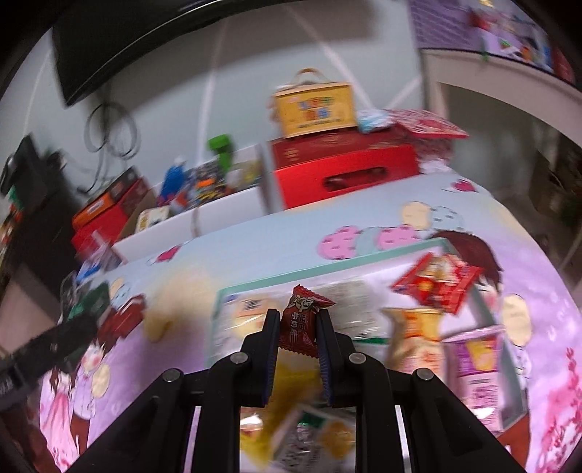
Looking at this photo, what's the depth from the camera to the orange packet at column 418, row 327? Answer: It's roughly 16.0 cm from the lens.
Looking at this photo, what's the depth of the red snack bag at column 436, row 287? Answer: It's roughly 18.3 cm from the lens.
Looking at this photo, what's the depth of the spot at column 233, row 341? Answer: It's roughly 20.5 cm from the lens.
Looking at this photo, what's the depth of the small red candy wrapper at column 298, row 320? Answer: It's roughly 12.2 cm from the lens.
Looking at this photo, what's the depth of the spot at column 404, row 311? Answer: It's roughly 18.1 cm from the lens.
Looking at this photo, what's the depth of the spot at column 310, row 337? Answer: It's roughly 11.9 cm from the lens.
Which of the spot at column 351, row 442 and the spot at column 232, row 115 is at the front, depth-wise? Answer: The spot at column 351, row 442 is closer to the camera.
